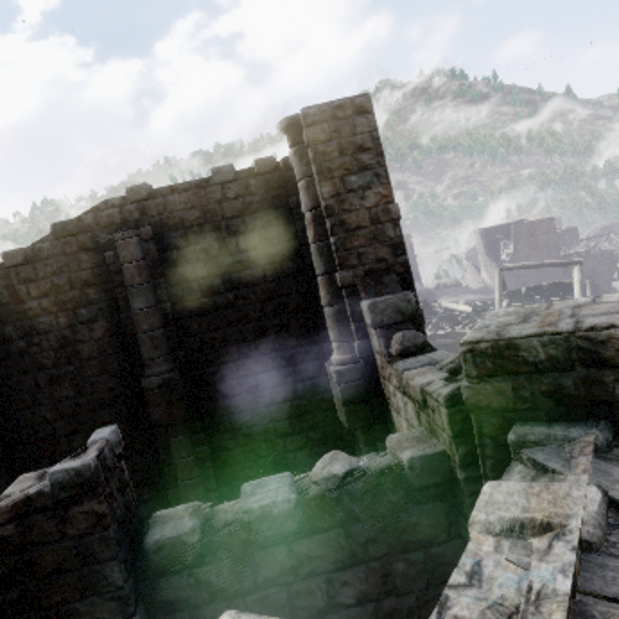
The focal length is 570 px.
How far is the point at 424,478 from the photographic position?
6504mm

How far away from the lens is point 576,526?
11.8 feet

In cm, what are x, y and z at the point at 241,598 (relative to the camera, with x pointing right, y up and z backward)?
(-79, -325, -647)

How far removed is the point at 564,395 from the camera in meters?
5.13

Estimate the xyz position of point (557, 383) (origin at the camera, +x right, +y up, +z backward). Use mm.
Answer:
(2104, -627, -5136)

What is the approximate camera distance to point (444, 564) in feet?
21.9

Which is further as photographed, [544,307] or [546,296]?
[546,296]

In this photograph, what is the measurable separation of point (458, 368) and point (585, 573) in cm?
397

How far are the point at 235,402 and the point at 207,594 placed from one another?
30.8 ft

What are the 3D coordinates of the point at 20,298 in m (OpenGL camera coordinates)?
(-7.70, 0.30, -14.68)

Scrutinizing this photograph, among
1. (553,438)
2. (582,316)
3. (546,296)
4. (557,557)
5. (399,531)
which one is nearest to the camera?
(557,557)

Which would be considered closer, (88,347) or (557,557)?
(557,557)

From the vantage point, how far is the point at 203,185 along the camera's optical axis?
49.4 feet

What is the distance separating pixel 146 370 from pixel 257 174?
5.97m

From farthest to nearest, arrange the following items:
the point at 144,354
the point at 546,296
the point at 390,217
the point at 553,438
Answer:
1. the point at 546,296
2. the point at 144,354
3. the point at 390,217
4. the point at 553,438

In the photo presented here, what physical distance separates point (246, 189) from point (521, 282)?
163 feet

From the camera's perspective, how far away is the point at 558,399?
5155 millimetres

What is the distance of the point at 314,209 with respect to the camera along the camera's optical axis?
10837 millimetres

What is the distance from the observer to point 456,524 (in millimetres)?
6641

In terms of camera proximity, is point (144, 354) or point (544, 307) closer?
point (544, 307)

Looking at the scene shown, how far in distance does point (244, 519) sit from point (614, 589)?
404 cm

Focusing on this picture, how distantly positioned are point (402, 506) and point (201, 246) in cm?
1029

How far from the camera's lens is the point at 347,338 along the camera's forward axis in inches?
435
